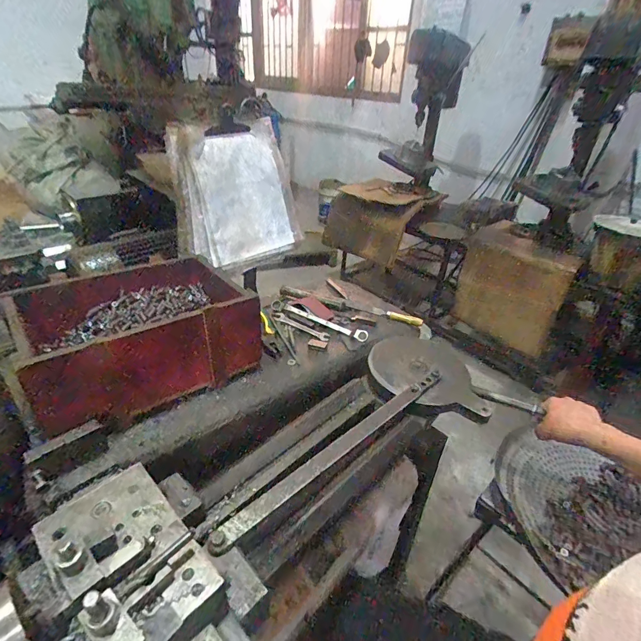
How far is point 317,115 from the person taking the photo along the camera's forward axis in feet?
2.690

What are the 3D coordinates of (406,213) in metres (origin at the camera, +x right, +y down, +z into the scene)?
(0.217, -0.272, 0.961)

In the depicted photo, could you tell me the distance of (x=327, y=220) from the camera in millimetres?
1096

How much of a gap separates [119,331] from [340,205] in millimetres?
649

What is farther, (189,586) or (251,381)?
(251,381)

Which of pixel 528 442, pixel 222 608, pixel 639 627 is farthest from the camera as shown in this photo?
pixel 528 442

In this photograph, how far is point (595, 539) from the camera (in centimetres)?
61.4

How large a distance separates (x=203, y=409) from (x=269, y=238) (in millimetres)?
478

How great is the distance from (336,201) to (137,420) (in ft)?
2.378

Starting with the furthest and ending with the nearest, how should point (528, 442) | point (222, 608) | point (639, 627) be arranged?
point (528, 442) > point (222, 608) > point (639, 627)

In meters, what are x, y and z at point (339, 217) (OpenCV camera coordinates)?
(0.053, -0.288, 1.064)

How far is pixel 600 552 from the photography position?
594 mm

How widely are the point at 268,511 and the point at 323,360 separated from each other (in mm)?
361

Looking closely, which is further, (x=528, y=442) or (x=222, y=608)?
(x=528, y=442)

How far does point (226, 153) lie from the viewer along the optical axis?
862mm

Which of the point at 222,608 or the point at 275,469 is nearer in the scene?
the point at 222,608

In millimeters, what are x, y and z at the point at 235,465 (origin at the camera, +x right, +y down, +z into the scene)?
(-124, 213, 556)

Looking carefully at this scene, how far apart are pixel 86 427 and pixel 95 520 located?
0.719ft

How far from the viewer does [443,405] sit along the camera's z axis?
650 mm

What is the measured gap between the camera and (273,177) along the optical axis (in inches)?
36.68

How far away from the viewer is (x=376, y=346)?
74.7 cm

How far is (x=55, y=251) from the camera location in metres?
1.190

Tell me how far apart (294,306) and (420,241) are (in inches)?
13.10
